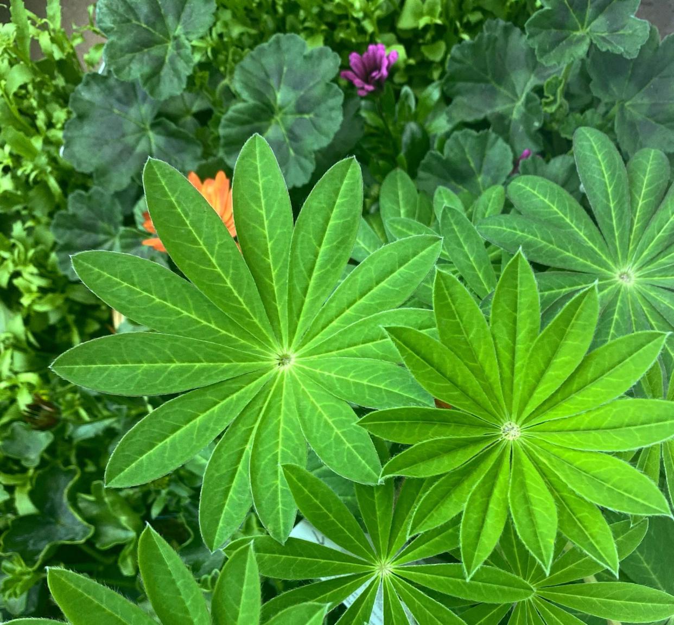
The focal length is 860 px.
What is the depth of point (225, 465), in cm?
29.1
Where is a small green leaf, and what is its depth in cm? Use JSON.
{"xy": [264, 228], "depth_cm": 29.4}
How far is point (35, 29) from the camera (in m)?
0.474
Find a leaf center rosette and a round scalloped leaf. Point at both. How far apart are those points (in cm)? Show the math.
Leaf center rosette: pixel (252, 337), depth ~ 29.8 cm
Round scalloped leaf: pixel (284, 104), depth ~ 44.8 cm
Gap in the image plane ~ 11.7 cm
Depth gap = 44.8 - 29.8 = 15.0 cm
Total distance = sqrt(gap in the image plane**2 + depth gap**2) = sqrt(11.7**2 + 15.0**2) = 19.0 cm
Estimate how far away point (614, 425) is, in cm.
26.7
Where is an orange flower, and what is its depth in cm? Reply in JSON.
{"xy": [211, 196], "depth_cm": 39.7}
